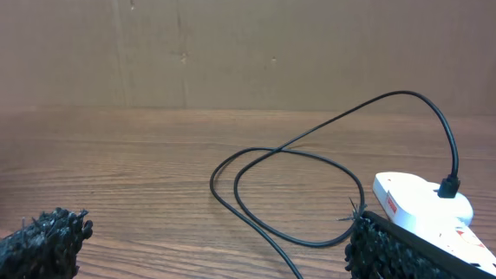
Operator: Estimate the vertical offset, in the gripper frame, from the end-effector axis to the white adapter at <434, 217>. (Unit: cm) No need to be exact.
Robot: 12cm down
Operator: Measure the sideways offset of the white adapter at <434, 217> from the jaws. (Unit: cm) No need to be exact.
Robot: 20cm right
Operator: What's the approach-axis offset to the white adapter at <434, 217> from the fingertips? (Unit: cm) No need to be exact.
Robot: 13cm
